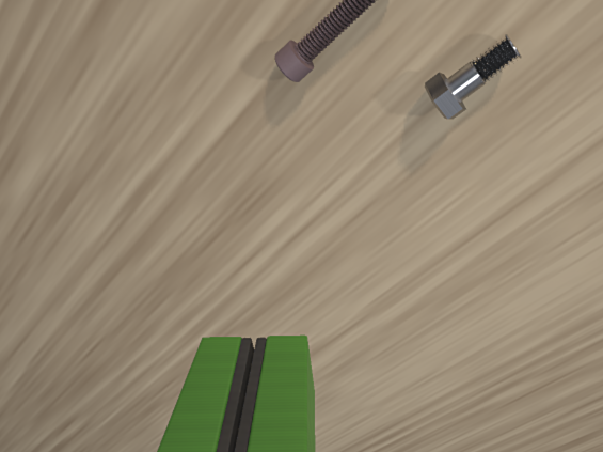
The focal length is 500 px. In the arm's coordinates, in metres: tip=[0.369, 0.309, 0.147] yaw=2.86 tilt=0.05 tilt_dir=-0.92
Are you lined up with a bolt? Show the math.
Bolt: at (320, 36)
Spot straight below the gripper: (320, 112)
Gap right in the image ≈ 0.003 m
Gap up in the image ≈ 0.031 m
Image right, in the arm's axes = (cos(yaw), sin(yaw)) = (cos(2.86), sin(2.86)) = (-0.961, 0.278)
Image up, in the arm's axes = (-sin(yaw), cos(yaw)) = (-0.278, -0.961)
Move = gap right × image right + gap up × image up = 0.003 × (-0.961, 0.278) + 0.031 × (-0.278, -0.961) = (-0.012, -0.029) m
New position = tip + move = (0.369, 0.309) + (-0.012, -0.029) = (0.357, 0.280) m
Distance to move = √((-0.012)² + (-0.029)²) = 0.031 m
Lined up (within 0.02 m)? 0.031 ≥ 0.02, so no
